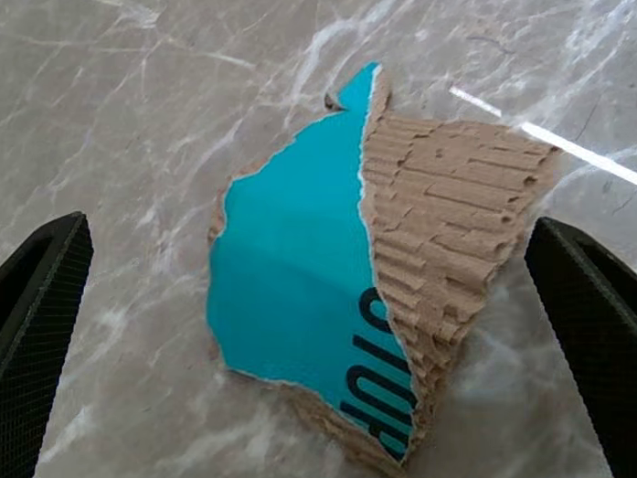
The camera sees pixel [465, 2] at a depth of 0.212 metres.
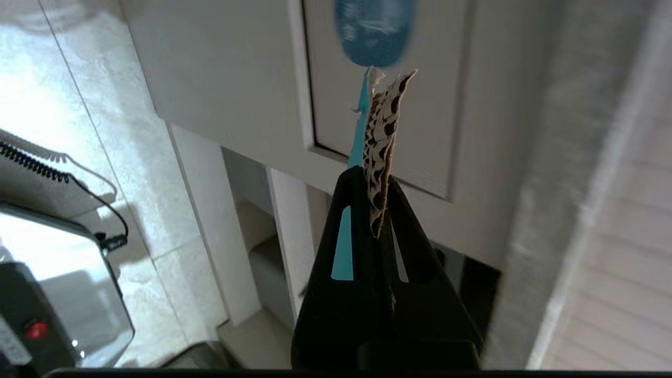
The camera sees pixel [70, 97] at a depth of 0.682 metres.
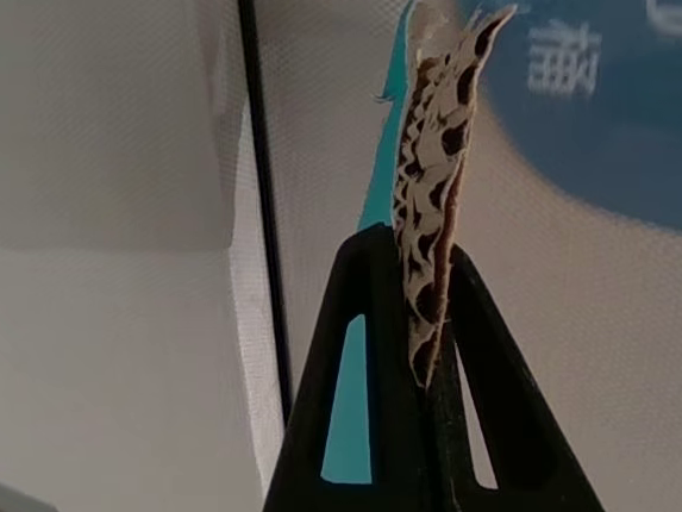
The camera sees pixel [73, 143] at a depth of 0.163 metres.
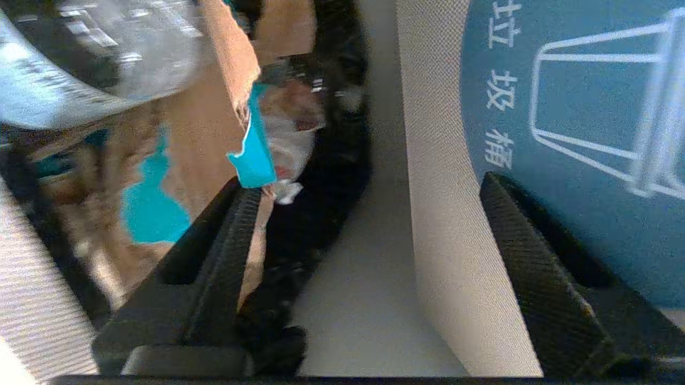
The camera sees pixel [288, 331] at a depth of 0.284 metres.
